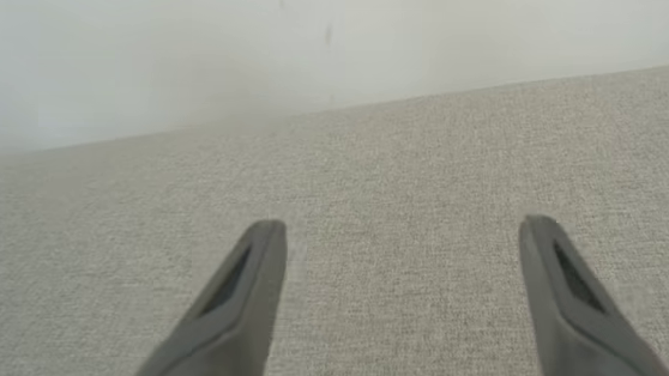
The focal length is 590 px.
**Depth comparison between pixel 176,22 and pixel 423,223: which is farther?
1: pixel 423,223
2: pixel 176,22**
2: pixel 176,22

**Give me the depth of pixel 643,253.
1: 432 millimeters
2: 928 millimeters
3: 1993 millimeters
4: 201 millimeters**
4: 201 millimeters

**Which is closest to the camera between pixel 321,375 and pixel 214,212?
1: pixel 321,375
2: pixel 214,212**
1: pixel 321,375

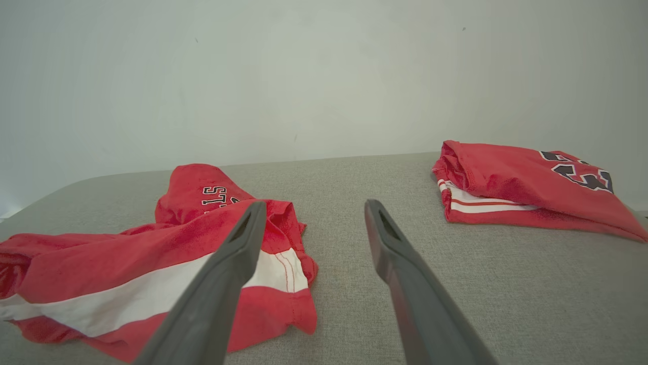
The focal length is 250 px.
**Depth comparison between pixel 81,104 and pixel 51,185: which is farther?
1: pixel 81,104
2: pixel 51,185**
2: pixel 51,185

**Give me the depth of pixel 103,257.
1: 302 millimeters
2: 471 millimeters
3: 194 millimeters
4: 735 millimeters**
3: 194 millimeters

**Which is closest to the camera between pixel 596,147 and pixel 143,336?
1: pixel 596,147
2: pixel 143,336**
2: pixel 143,336

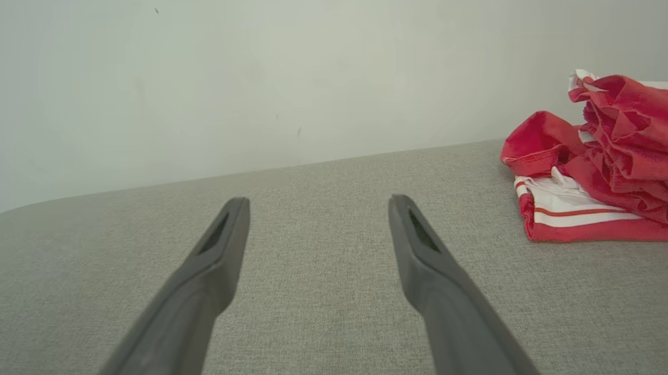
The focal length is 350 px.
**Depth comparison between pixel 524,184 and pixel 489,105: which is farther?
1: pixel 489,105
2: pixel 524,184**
1: pixel 489,105

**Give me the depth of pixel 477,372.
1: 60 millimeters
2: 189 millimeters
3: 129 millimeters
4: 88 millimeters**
1: 60 millimeters

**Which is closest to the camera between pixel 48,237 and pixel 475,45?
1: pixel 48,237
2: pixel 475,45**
1: pixel 48,237

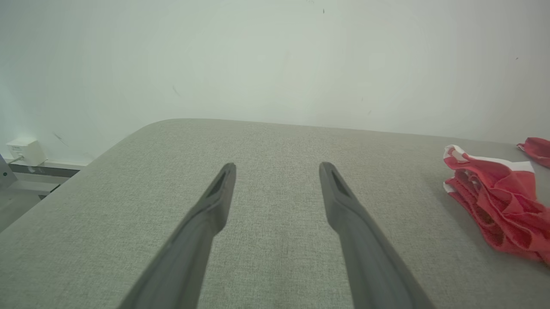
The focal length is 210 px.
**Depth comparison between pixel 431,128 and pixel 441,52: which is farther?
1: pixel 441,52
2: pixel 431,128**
2: pixel 431,128

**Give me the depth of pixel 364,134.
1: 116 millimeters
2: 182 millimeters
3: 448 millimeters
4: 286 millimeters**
3: 448 millimeters

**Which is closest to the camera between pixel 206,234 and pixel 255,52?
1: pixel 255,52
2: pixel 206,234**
2: pixel 206,234

